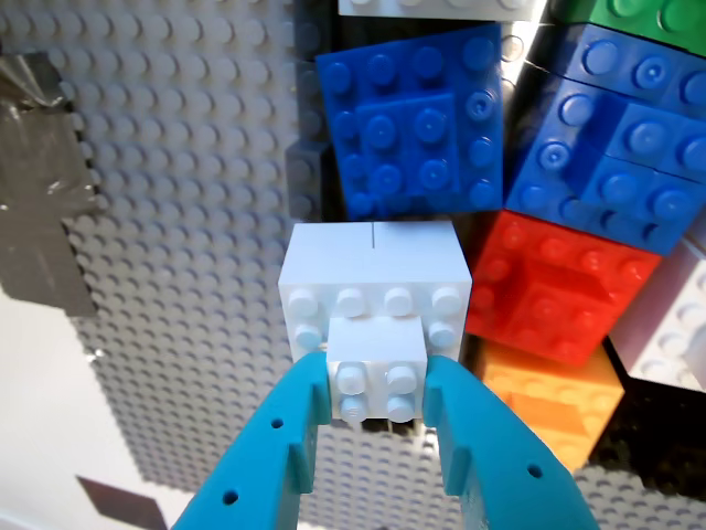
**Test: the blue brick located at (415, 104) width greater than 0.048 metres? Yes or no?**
no

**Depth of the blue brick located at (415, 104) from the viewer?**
about 0.058 metres

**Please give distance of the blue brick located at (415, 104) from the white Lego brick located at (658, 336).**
about 0.068 metres

